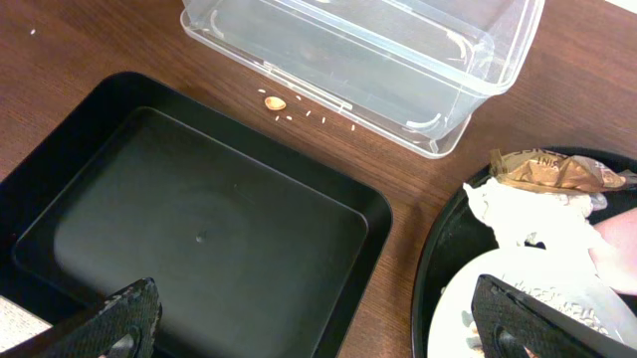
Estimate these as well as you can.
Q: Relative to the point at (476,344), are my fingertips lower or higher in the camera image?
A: Higher.
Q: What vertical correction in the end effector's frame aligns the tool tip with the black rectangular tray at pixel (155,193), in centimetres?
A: Down by 6.2 cm.
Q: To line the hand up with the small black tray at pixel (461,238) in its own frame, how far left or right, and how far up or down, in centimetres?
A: Right by 12.8 cm, down by 10.3 cm.
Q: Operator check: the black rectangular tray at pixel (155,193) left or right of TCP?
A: Left.
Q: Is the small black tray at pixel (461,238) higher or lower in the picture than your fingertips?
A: Higher.
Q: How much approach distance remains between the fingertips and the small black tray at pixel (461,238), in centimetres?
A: 16.8 cm.
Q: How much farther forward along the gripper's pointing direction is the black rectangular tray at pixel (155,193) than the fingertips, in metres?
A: 0.176 m.
